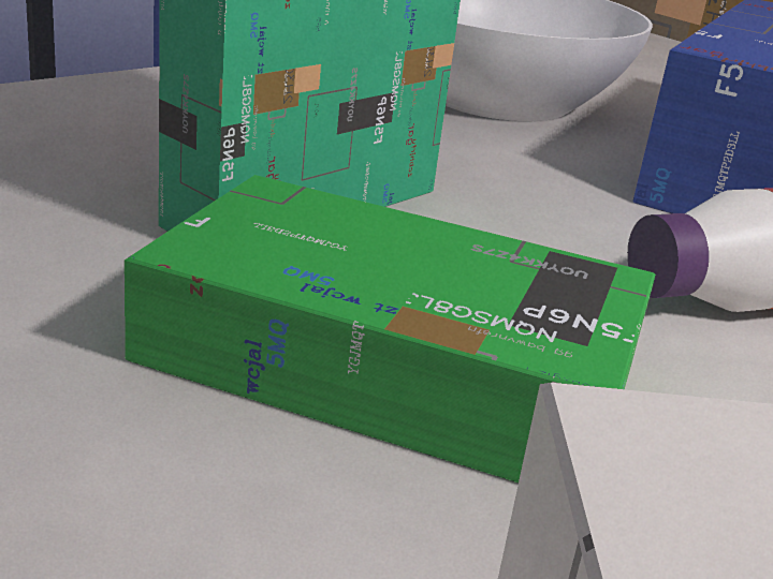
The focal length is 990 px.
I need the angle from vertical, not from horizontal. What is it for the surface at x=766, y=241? ~32°
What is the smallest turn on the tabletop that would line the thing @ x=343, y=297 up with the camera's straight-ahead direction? ~73°
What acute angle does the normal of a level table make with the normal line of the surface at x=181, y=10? ~90°
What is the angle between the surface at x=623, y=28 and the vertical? ~18°
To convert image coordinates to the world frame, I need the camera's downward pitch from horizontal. ~27°
